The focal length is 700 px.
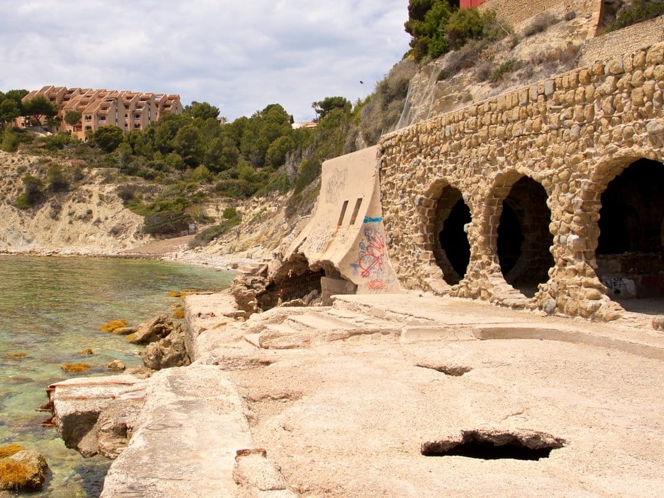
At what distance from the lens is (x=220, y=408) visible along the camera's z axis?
19.1ft

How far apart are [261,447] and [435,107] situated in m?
29.2

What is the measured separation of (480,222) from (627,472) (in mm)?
8389

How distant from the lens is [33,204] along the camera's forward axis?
207 feet

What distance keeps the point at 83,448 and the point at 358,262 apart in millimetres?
9084

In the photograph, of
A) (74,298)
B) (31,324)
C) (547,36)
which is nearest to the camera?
(31,324)

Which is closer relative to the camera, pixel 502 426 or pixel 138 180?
pixel 502 426

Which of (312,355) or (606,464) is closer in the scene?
(606,464)

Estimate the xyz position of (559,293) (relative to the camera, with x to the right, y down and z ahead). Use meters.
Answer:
(3.18, 0.63, 11.11)

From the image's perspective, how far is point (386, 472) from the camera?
445 centimetres

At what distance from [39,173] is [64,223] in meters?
7.49

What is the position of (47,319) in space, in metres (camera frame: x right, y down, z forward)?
(-8.27, 2.09, 19.35)

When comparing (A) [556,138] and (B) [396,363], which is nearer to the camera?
(B) [396,363]

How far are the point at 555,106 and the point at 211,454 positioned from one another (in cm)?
827

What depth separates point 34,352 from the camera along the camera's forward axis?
14411 mm

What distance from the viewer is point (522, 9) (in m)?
32.7

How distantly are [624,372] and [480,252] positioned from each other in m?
5.63

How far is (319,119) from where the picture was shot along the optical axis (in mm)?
69509

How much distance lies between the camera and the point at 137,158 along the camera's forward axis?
71.2 m

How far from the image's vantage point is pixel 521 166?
11.9m

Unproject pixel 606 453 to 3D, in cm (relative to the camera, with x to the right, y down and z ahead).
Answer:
(170, 130, 504)

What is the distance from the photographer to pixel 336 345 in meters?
9.04

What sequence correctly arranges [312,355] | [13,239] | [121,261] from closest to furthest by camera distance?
[312,355] < [121,261] < [13,239]
